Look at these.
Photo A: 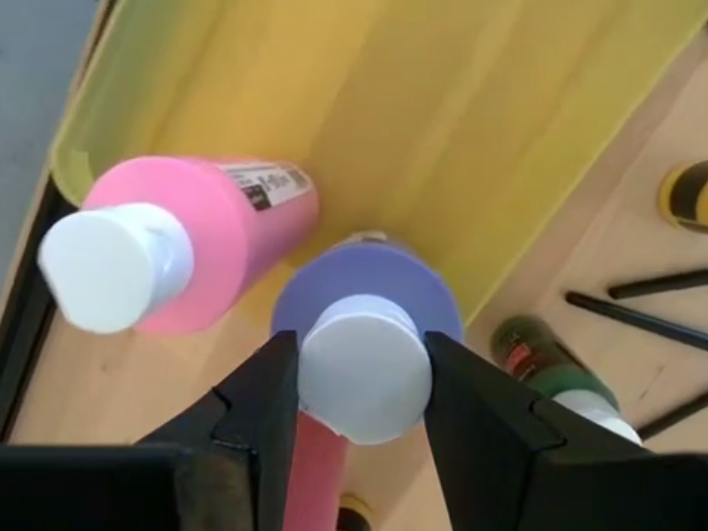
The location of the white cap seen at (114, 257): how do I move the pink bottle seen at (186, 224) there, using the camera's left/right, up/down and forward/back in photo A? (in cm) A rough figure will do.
1 cm to the left / 1 cm down / 2 cm back
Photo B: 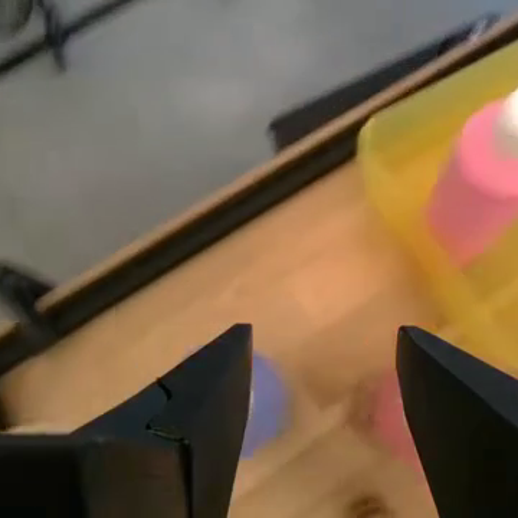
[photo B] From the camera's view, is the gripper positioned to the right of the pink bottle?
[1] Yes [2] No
[2] No
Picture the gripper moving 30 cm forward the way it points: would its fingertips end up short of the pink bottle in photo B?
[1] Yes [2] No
[2] No
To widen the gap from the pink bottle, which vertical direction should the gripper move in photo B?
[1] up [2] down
[2] down
